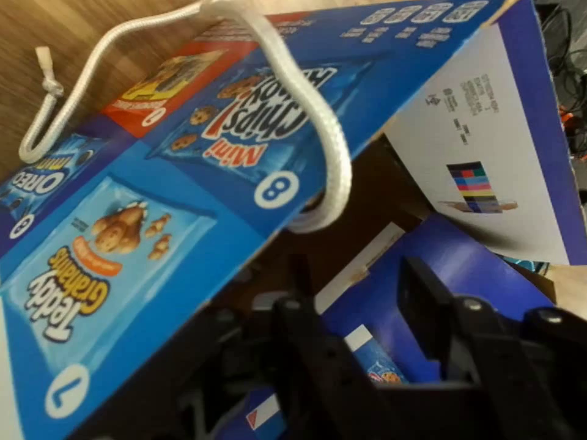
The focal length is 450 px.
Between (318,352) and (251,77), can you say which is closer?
(318,352)

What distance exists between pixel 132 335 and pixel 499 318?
10.1 centimetres

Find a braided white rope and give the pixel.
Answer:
[282, 58]

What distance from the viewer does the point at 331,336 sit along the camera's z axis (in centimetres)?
10.4

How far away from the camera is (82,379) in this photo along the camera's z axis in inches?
4.73

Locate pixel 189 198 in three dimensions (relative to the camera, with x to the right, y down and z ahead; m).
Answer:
(-0.036, -0.007, 0.155)

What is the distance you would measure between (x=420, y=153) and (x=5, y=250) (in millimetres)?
193

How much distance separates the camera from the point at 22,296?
16.2 centimetres

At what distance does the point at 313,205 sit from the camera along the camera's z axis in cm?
13.1

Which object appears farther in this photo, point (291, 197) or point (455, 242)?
point (455, 242)

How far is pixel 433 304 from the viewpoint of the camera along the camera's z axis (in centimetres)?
13.9

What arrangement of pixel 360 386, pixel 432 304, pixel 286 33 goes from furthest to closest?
pixel 286 33 → pixel 432 304 → pixel 360 386

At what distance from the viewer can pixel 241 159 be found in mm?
156

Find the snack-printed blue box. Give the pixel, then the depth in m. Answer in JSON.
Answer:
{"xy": [230, 226], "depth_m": 0.134}

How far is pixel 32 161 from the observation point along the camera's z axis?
0.267 m

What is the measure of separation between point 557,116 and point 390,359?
131 mm

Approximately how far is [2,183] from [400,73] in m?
0.255

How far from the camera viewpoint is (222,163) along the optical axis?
0.160 metres

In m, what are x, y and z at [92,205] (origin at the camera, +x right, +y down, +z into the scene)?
(-0.086, -0.006, 0.188)
